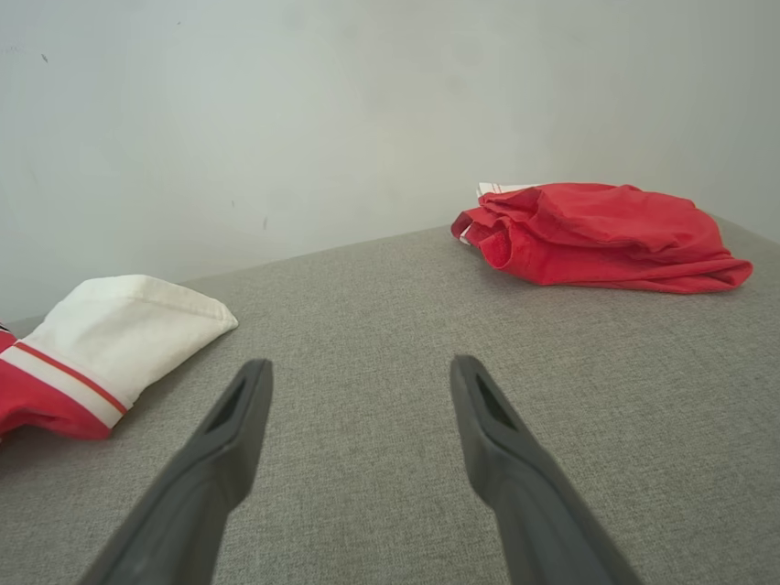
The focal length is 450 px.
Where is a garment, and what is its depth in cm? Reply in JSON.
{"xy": [586, 234], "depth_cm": 27.5}
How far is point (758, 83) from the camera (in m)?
0.555
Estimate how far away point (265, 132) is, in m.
0.537
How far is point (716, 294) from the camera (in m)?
0.274
